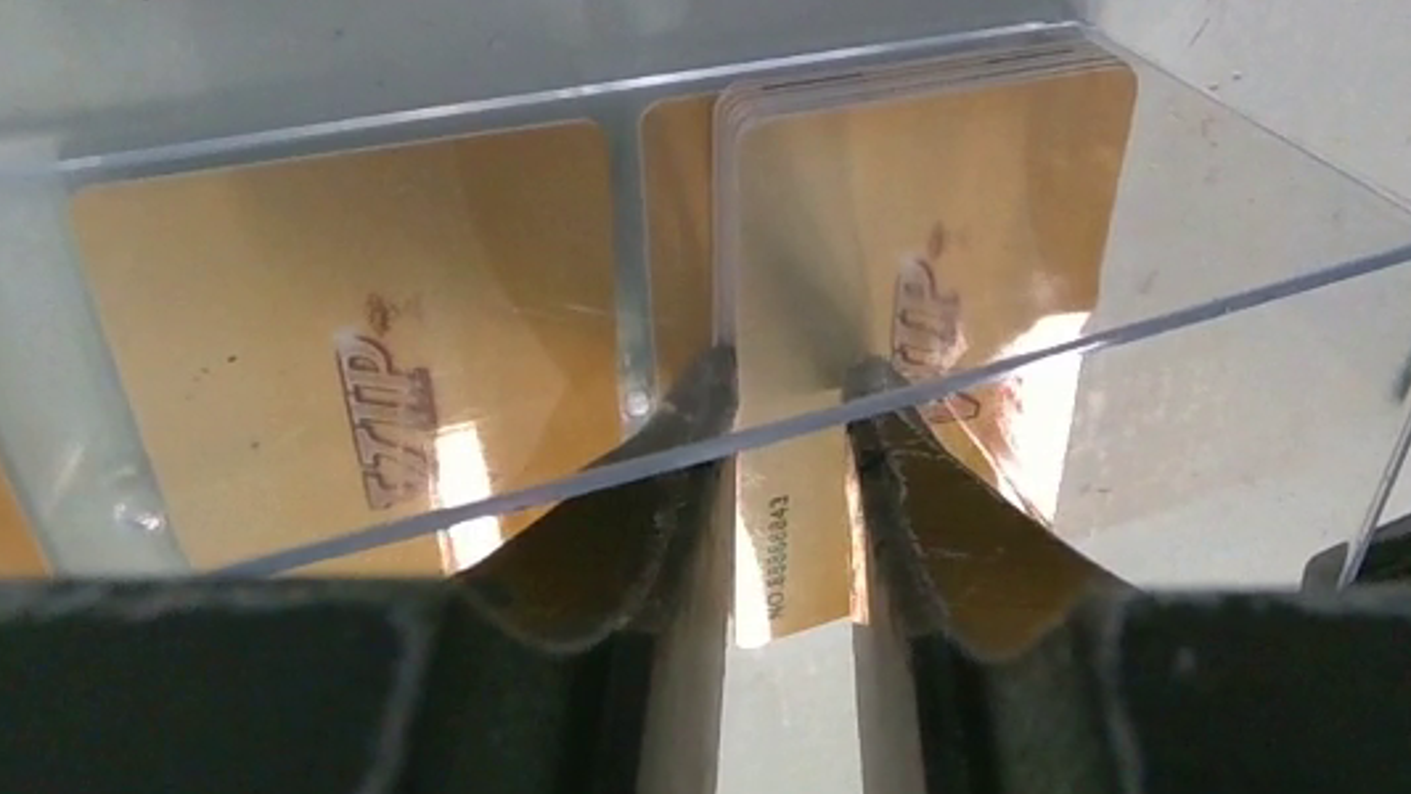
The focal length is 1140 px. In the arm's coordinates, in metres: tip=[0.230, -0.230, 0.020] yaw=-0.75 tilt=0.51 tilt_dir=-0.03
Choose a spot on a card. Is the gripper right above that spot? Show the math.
Card: at (350, 295)
Where the gripper would land: (792, 383)
Offset right in the image ~ -0.050 m
Offset up in the image ~ 0.023 m
Image right, in the arm's axes = (cos(yaw), sin(yaw)) = (cos(-0.75), sin(-0.75)) = (0.732, -0.682)
Image up, in the arm's axes = (-sin(yaw), cos(yaw)) = (0.682, 0.732)
Move = offset right * image right + offset up * image up = -0.050 * (0.732, -0.682) + 0.023 * (0.682, 0.732) = (-0.021, 0.051) m
Target = tip + move = (0.230, -0.230) + (-0.021, 0.051) = (0.209, -0.179) m
Distance to move = sqrt((-0.021)**2 + 0.051**2) = 0.055 m
Lined up (within 0.02 m)? 0.055 >= 0.02, so no
